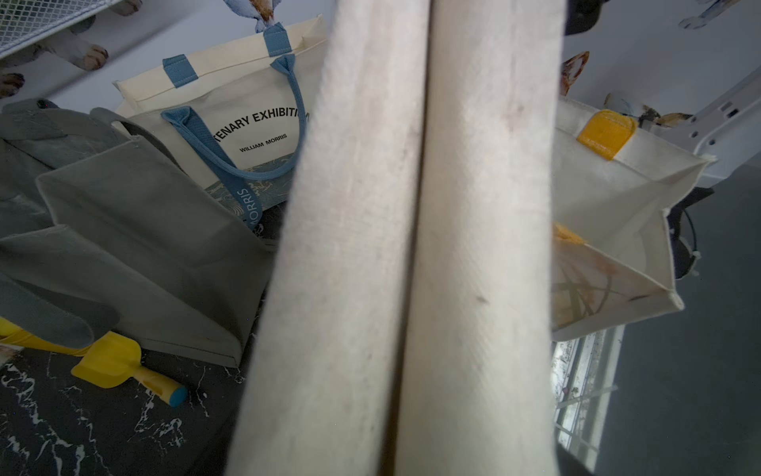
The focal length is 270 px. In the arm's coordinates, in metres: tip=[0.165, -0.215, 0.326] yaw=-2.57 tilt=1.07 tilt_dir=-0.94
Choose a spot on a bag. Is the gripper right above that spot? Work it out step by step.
Bag: pixel (622, 175)
Going straight down, the gripper lands at: (396, 413)
Gap right in the image ≈ 0.242 m
Gap up in the image ≈ 0.183 m
Image right, in the arm's axes = (cos(yaw), sin(yaw)) = (cos(-2.57), sin(-2.57)) = (-0.841, -0.541)
Image up, in the arm's axes = (-sin(yaw), cos(yaw)) = (0.541, -0.841)
Move = gap right × image right + gap up × image up = 0.242 × (-0.841, -0.541) + 0.183 × (0.541, -0.841) = (-0.105, -0.285) m
Goal = tip + move = (0.165, -0.215) + (-0.105, -0.285) = (0.060, -0.500) m
Length of the move = √((-0.105)² + (-0.285)²) = 0.304 m
Lined up (within 0.02 m)? 0.304 ≥ 0.02, so no
